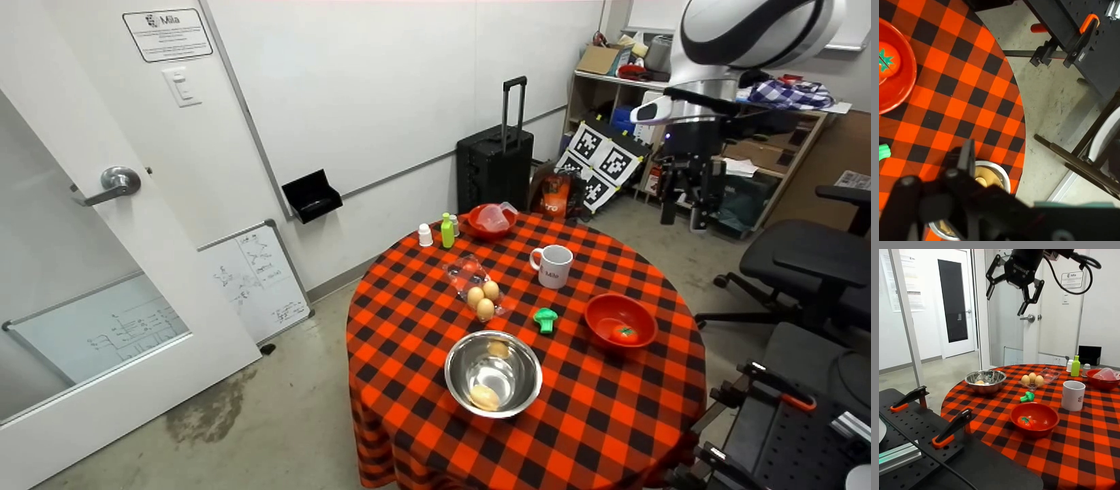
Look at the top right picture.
is the camera less than 20 centimetres away from the spot at (944, 205)
Answer yes or no.
Answer:
yes
How far is the spot at (1113, 211) from where the picture was taken? Tell me briefly.
Answer:
Roughly 9.6 centimetres.
does the toy tomato located at (882, 60) sit further than 30 centimetres away from the lens
Answer yes or no.
Answer:
yes
Depth to the spot at (1089, 90), please. Tell me briefly.
Answer:
Estimated at 177.7 centimetres.
Of the spot at (996, 64) and the spot at (1092, 129), which sits deeper in the scene? Tell me briefly.
Answer:
The spot at (1092, 129), it's more distant.
What's the length of the vector from the spot at (1092, 129) to the spot at (1113, 211)? Tell me briefly.
Answer:
144.0 centimetres
